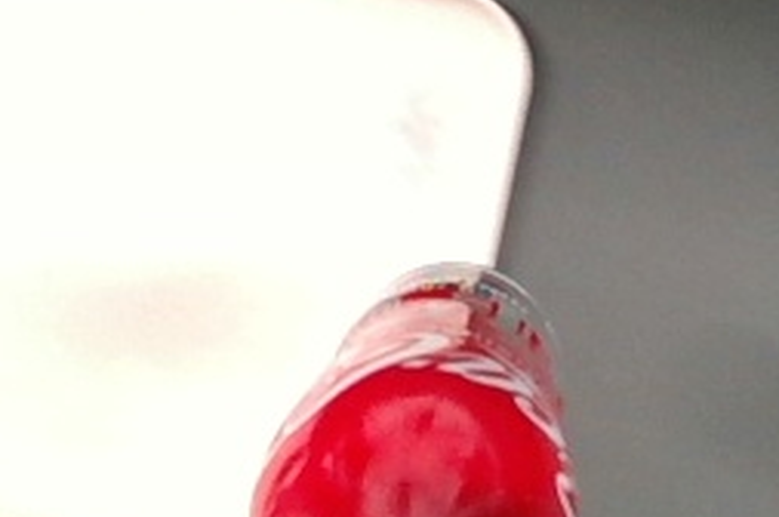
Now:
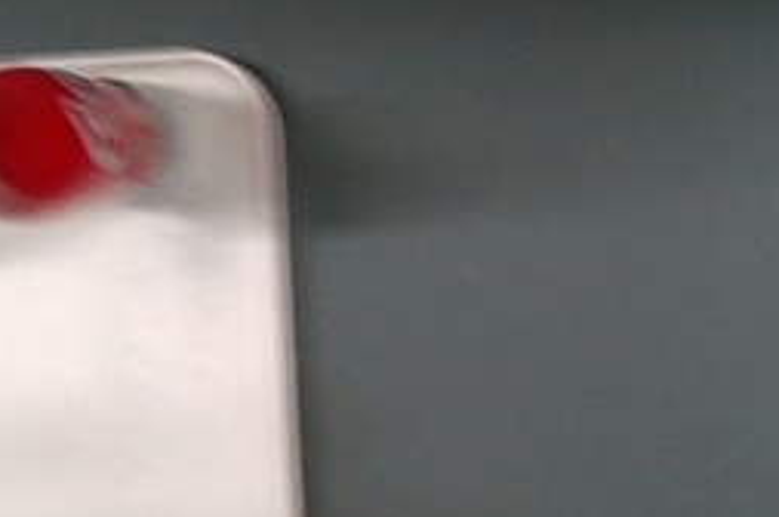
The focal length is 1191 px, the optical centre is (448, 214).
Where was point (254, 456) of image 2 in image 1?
hidden
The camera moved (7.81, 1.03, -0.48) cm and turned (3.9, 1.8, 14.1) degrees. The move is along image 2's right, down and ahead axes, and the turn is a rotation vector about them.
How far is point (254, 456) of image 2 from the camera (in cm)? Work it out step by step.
Match in image 1: hidden, so can't triangulate
Estimated depth: about 48.4 cm
